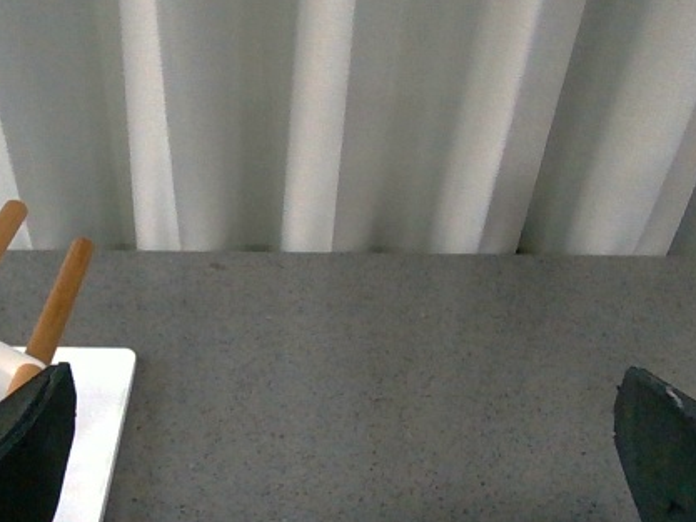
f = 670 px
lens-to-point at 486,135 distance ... 25 inches
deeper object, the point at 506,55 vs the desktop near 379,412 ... the point at 506,55
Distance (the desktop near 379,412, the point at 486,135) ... 11 inches
